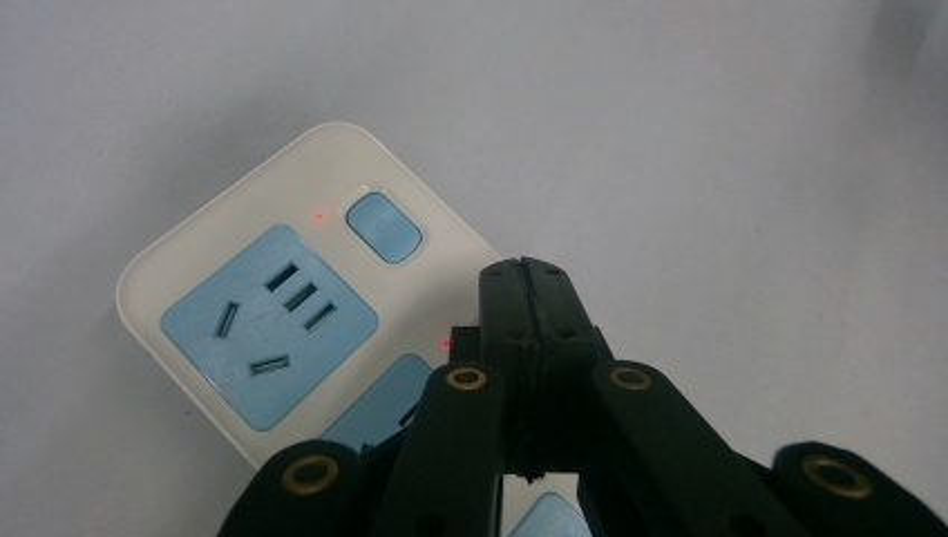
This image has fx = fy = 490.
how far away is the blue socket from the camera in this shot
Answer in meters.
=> ~0.104 metres
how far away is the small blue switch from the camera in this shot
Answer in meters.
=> ~0.116 metres
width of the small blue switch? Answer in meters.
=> ~0.011 metres
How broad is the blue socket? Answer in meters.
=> ~0.034 metres
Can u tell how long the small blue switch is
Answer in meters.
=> ~0.018 metres
